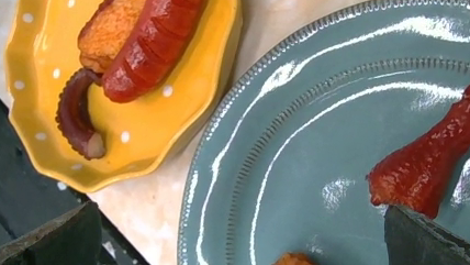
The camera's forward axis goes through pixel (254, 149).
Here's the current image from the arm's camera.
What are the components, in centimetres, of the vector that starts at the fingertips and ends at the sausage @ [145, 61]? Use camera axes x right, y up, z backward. (-5.5, 6.9, -11.1)
